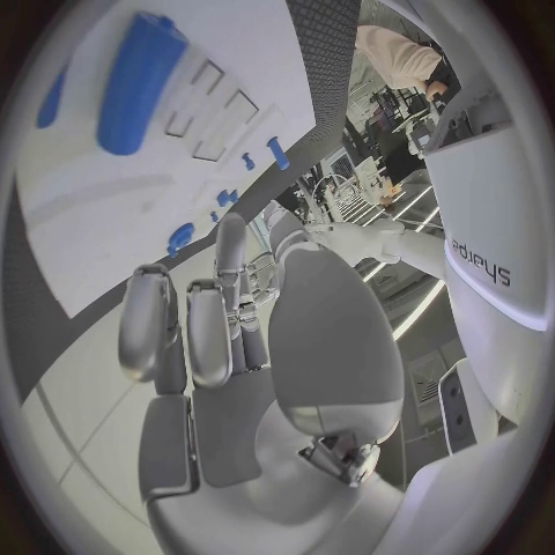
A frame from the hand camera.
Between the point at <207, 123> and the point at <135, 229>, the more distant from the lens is the point at <135, 229>.
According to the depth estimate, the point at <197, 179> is 18.6 centimeters from the camera.
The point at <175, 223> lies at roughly 24.4 centimeters from the camera.
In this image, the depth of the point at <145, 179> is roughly 11.5 centimeters.
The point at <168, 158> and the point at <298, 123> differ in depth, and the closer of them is the point at <168, 158>.
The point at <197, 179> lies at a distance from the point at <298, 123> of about 18.7 centimeters.
